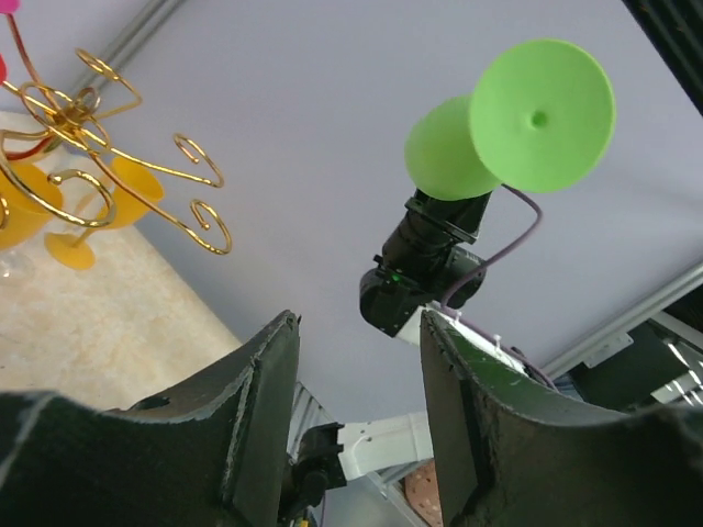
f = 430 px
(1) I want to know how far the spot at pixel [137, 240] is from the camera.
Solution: about 81.0 centimeters
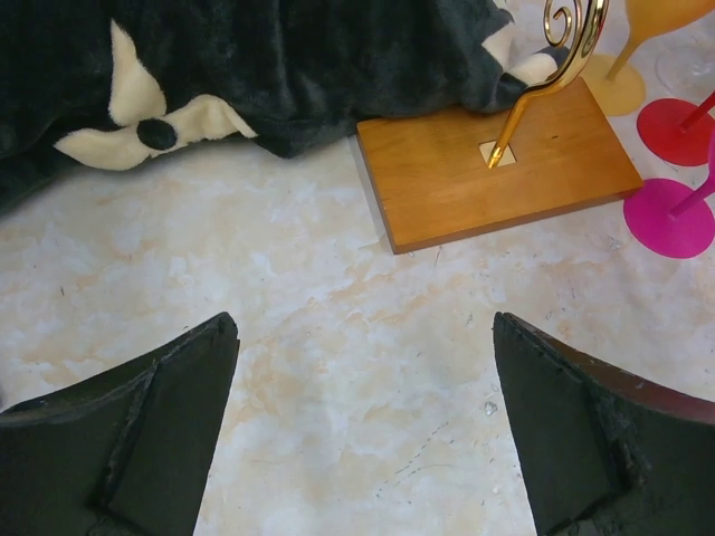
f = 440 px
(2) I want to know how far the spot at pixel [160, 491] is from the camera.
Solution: about 9.4 centimeters
